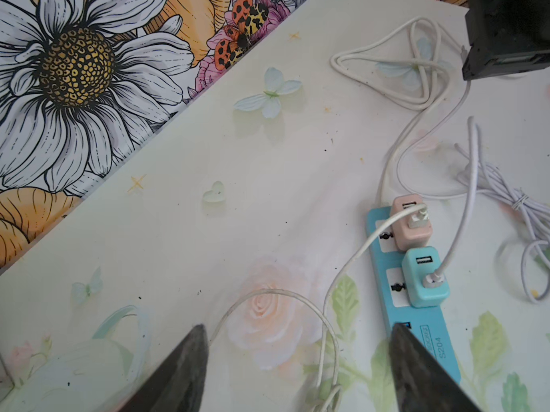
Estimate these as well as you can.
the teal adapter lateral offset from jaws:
right by 10.0 cm
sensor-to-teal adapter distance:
22.6 cm
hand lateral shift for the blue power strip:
right by 11.3 cm
